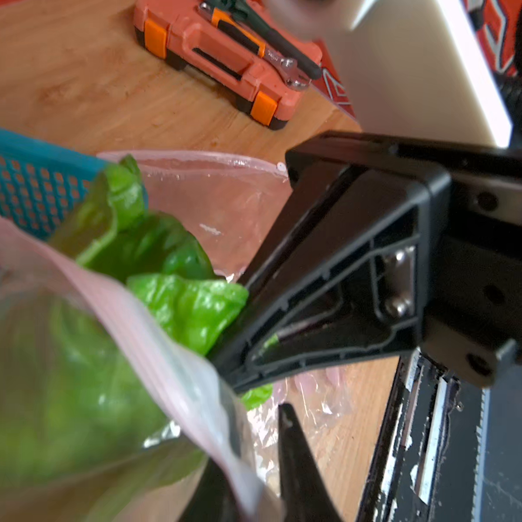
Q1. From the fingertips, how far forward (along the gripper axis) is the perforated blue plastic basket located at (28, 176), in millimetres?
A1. About 182 mm

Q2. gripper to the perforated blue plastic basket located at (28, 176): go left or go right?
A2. Left

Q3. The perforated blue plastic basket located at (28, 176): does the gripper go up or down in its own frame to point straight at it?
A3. Up

